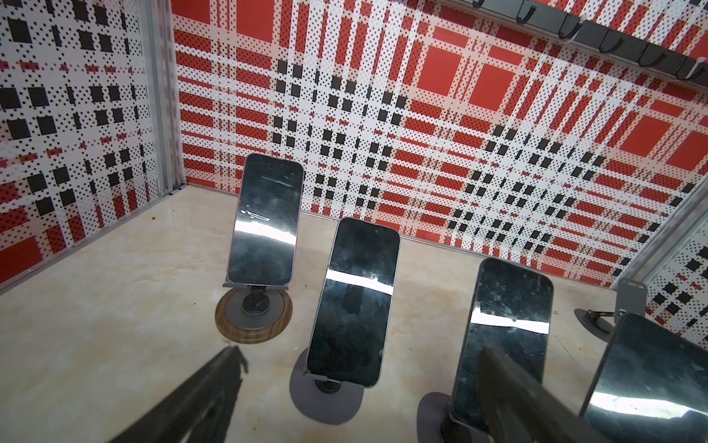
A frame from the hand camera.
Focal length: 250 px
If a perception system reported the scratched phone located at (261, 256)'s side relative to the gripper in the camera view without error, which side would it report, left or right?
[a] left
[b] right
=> a
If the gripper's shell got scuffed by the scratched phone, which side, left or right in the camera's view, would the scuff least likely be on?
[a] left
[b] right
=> b
